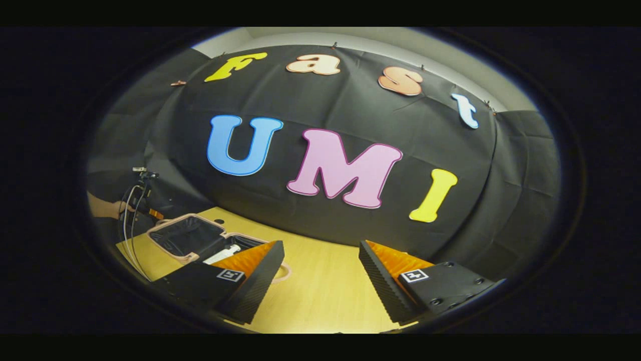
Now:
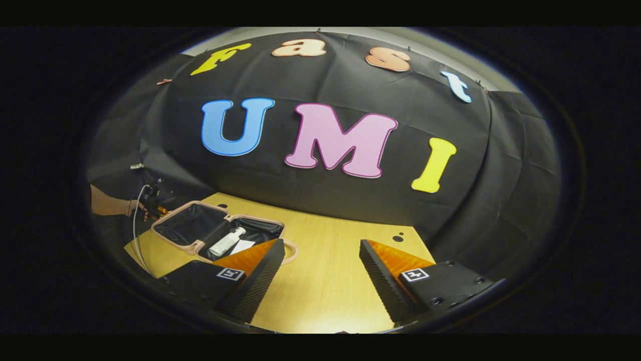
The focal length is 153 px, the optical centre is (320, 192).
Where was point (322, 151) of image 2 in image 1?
[324, 180]
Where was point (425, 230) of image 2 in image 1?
[419, 255]
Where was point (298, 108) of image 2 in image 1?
[306, 133]
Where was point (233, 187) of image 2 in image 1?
[232, 204]
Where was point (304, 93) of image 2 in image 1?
[313, 116]
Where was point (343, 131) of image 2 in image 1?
[348, 161]
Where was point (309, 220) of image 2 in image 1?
[305, 245]
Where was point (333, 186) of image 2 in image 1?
[332, 214]
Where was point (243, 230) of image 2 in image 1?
[238, 248]
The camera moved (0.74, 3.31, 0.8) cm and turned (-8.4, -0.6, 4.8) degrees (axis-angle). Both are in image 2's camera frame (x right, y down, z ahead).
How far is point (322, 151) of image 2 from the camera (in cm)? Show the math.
Same point in image 1: (324, 180)
Lens distortion: too large to triangulate
Estimated depth ≈ 52.0 cm
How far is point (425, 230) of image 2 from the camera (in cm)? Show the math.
Same point in image 1: (419, 255)
Lens distortion: too large to triangulate
Estimated depth ≈ 73.3 cm
